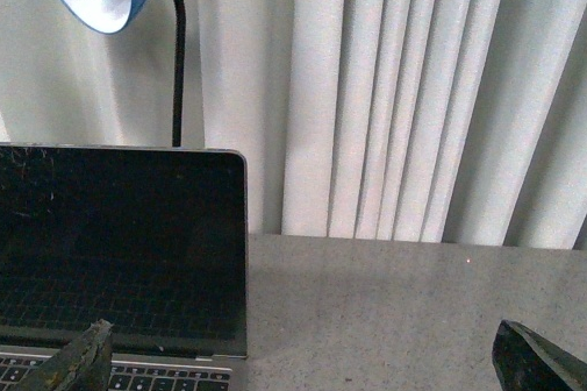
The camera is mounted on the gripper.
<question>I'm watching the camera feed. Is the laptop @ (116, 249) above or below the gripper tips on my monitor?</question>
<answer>above</answer>
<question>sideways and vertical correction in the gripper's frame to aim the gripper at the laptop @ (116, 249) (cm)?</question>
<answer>left: 11.9 and down: 12.3</answer>
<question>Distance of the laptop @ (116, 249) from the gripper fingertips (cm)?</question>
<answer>28.6</answer>
